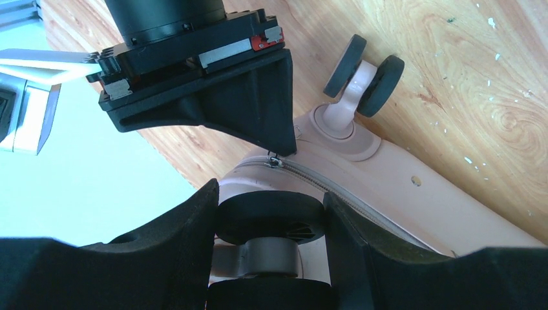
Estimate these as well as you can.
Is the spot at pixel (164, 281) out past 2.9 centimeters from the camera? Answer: Yep.
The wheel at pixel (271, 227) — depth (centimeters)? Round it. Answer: Depth: 12 centimeters.
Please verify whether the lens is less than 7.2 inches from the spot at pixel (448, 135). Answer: Nope.
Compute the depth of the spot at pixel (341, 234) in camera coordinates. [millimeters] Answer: Roughly 104 millimeters from the viewpoint.
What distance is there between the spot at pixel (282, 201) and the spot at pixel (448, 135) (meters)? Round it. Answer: 0.22 meters
